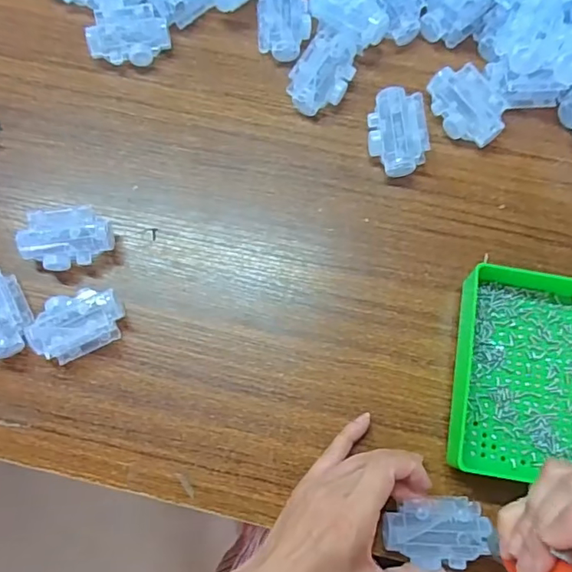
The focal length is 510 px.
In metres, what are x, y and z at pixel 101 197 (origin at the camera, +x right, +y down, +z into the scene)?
(-0.153, -0.073, 0.424)

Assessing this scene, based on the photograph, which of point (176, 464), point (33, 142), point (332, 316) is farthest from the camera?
point (33, 142)

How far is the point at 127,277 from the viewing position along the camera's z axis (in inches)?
16.15

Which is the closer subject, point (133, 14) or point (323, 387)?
point (323, 387)

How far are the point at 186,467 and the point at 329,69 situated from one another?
0.340 m

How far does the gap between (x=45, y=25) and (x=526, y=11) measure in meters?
0.412

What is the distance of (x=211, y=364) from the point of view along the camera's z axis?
38.9cm

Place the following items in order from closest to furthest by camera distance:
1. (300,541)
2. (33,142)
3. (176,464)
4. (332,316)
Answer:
1. (300,541)
2. (176,464)
3. (332,316)
4. (33,142)

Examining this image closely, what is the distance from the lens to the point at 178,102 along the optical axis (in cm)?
45.6

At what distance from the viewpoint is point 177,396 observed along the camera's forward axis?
381mm

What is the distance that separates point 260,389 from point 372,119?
24.1 centimetres

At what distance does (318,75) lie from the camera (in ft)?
1.430

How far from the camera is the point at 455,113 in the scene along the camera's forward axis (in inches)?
17.10

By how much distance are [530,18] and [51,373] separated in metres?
0.459

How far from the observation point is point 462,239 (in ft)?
1.388

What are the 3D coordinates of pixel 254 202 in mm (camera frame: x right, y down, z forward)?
(-26, -69, 427)

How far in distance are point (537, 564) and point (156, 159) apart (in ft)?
1.267

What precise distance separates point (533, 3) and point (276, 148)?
9.08 inches

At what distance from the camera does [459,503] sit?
34.2 centimetres

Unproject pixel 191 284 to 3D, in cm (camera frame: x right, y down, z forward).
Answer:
(-7.6, -0.1, 40.6)

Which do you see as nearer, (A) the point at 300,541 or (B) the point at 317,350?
(A) the point at 300,541

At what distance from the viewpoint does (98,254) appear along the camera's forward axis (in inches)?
15.81

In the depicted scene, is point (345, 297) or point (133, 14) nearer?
point (345, 297)
